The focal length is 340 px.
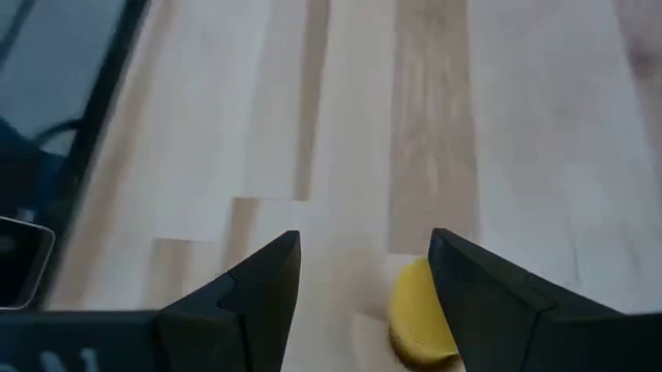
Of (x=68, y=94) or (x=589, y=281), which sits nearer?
(x=589, y=281)

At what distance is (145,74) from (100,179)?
0.244 feet

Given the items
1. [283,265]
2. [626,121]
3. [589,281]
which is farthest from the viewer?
[626,121]

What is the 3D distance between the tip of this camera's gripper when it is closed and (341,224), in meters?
0.063

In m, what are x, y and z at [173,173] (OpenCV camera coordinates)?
(-0.095, -0.008, 0.193)

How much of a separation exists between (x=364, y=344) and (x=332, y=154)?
97 millimetres

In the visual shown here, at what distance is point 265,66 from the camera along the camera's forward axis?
20.9cm

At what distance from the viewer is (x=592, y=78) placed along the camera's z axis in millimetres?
181

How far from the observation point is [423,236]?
165 mm

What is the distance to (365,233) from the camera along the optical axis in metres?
0.169

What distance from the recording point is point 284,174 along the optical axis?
7.25 inches

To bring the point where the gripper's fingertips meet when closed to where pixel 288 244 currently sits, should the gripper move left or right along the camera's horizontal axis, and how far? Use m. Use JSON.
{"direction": "left", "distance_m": 0.024}

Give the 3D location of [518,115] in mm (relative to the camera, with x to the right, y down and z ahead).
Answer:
(98, -39, 179)

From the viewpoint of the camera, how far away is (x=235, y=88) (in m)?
0.207

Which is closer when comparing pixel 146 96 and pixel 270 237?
pixel 270 237

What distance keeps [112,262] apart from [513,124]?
9.03 inches

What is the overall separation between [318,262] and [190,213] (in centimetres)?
7.7

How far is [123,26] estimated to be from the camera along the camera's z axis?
0.773 ft

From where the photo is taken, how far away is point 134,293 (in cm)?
17.2

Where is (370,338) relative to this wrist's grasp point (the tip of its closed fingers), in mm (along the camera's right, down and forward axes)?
(5, 51, 44)

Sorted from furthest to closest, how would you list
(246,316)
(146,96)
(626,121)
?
(146,96), (626,121), (246,316)

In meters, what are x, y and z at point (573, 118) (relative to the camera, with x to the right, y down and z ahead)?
(0.125, -0.037, 0.175)

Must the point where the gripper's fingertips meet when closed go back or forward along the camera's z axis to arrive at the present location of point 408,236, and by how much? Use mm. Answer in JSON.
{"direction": "forward", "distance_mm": 57}

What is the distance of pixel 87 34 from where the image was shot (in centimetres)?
23.6

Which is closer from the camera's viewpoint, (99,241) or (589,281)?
(589,281)

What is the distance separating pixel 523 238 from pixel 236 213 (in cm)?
14.6

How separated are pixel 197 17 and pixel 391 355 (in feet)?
0.800
